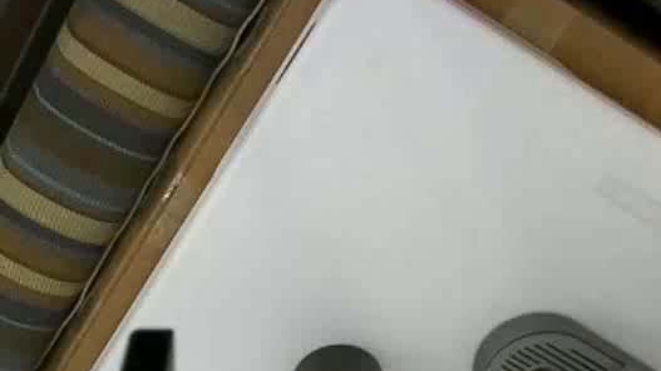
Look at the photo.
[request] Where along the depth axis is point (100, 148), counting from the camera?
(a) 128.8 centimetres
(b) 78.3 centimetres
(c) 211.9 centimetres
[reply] (b) 78.3 centimetres
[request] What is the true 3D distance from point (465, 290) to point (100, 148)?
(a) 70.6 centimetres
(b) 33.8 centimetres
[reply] (b) 33.8 centimetres
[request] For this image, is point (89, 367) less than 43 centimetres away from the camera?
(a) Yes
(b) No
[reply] (b) No
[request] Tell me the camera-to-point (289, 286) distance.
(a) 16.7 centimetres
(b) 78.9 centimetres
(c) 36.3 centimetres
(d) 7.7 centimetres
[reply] (b) 78.9 centimetres
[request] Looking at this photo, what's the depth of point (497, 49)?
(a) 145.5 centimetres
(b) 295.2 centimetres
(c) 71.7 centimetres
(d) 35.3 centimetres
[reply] (c) 71.7 centimetres
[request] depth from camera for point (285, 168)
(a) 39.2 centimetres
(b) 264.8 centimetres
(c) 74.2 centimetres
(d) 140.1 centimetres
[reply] (c) 74.2 centimetres
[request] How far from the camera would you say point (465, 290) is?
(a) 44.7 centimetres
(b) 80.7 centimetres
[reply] (b) 80.7 centimetres
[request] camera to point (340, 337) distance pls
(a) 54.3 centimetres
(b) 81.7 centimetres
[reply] (b) 81.7 centimetres
